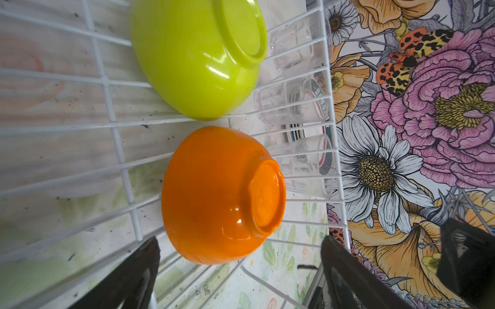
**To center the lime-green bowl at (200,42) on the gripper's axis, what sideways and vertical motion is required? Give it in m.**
It's 0.024 m to the left and 0.095 m up.

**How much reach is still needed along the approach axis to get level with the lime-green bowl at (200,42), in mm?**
About 63 mm, forward only.

